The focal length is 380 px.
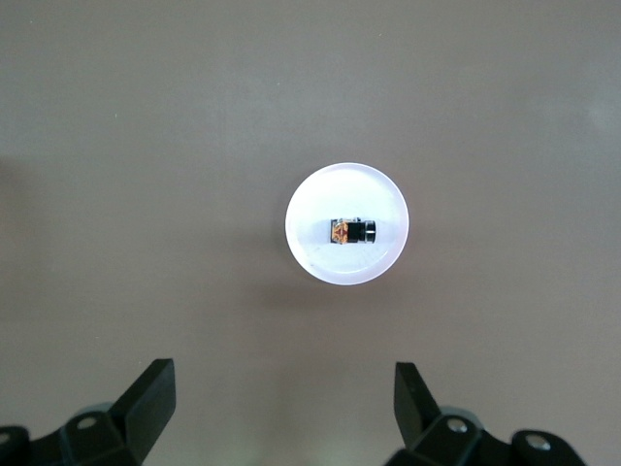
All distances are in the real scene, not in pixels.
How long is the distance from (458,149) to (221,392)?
1.787 feet

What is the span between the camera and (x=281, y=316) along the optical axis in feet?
1.982

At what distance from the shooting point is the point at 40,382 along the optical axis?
61.2 cm

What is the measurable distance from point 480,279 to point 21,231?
71.9 cm

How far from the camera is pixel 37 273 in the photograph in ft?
1.898

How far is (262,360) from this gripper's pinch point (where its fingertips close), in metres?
0.482

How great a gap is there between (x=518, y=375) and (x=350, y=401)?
0.290 m

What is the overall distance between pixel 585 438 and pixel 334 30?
80.5cm

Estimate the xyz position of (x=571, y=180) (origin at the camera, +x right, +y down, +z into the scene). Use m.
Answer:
(0.402, -0.085, 0.578)

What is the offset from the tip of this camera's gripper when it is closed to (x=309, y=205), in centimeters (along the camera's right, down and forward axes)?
(0.5, -10.4, 40.7)

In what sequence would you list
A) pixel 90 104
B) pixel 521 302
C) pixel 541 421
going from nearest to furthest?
pixel 90 104 < pixel 521 302 < pixel 541 421

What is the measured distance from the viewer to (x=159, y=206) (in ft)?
1.857

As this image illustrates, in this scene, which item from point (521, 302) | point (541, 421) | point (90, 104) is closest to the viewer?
point (90, 104)

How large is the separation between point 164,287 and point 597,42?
0.743 m

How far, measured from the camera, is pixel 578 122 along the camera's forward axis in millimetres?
562

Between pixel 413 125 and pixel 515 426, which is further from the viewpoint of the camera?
pixel 515 426

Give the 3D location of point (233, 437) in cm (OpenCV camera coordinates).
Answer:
(-13.7, 34.8, 64.1)

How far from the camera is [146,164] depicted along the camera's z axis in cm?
55.4

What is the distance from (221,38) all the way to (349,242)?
0.343m

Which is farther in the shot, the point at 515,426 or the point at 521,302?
the point at 515,426

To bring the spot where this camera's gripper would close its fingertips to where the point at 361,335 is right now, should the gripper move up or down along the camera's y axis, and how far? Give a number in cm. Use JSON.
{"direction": "down", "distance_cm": 10.5}

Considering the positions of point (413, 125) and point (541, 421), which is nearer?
point (413, 125)

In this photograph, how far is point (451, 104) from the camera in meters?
0.552

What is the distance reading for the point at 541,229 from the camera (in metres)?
0.591

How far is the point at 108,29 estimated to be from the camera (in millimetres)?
519

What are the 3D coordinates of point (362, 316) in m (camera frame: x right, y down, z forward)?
(0.080, 0.133, 0.608)

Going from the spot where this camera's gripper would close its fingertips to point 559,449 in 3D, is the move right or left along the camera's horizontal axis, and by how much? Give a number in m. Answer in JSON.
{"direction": "right", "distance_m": 0.073}
